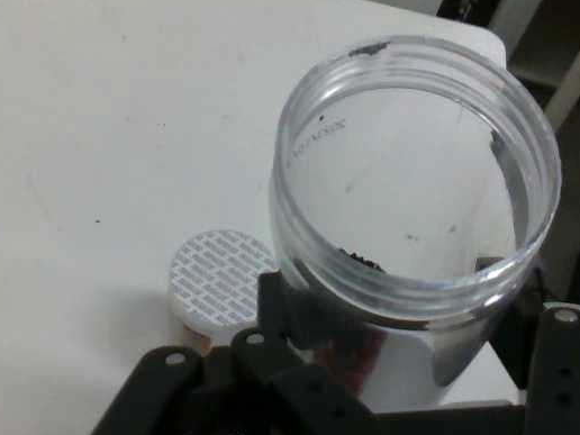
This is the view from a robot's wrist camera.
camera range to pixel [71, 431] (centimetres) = 42.9
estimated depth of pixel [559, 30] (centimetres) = 129.1
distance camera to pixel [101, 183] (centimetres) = 54.4
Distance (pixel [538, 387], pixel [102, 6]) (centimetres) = 64.5
